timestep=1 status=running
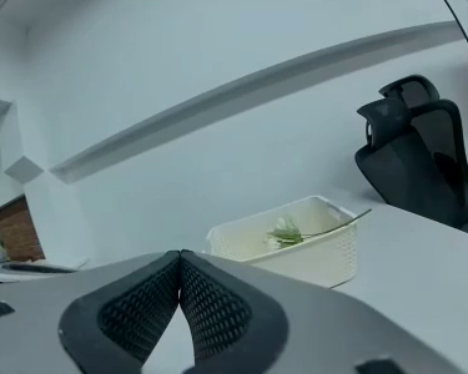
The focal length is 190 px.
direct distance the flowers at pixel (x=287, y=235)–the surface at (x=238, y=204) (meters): 0.692
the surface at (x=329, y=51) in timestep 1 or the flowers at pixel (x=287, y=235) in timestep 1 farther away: surface at (x=329, y=51) in timestep 1
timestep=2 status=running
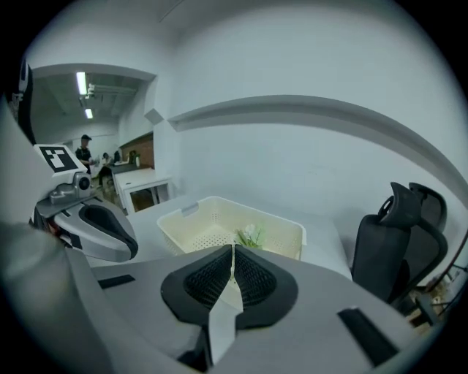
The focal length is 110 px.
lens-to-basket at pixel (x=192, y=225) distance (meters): 0.377
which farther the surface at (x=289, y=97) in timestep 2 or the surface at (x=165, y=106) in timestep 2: surface at (x=165, y=106) in timestep 2
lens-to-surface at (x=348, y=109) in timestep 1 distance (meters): 1.117
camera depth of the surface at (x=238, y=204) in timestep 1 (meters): 1.200
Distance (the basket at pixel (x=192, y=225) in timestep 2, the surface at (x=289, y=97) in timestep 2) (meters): 0.895
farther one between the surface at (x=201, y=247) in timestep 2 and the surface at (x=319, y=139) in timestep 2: surface at (x=319, y=139) in timestep 2
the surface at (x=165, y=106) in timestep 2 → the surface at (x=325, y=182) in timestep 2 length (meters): 1.858
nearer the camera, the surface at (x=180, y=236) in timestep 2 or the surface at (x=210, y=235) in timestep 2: surface at (x=180, y=236) in timestep 2
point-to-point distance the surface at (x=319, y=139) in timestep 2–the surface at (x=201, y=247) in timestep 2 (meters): 0.930
